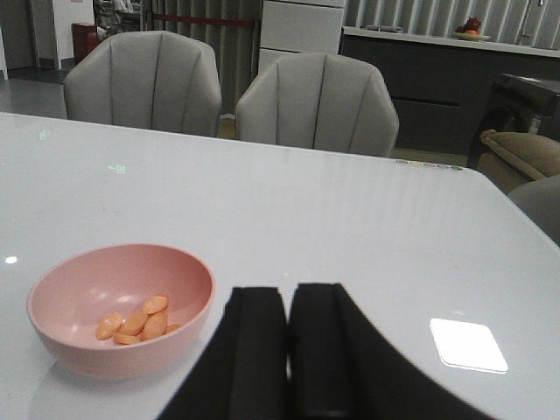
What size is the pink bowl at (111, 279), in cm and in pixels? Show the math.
Real size ~ 13.3 cm
Opposite edges: (37, 332), (213, 288)
Apparent size = sqrt((213 - 37)**2 + (332 - 288)**2) = 181 px
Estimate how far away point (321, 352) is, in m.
0.094
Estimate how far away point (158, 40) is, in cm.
142.8
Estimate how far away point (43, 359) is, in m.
0.347
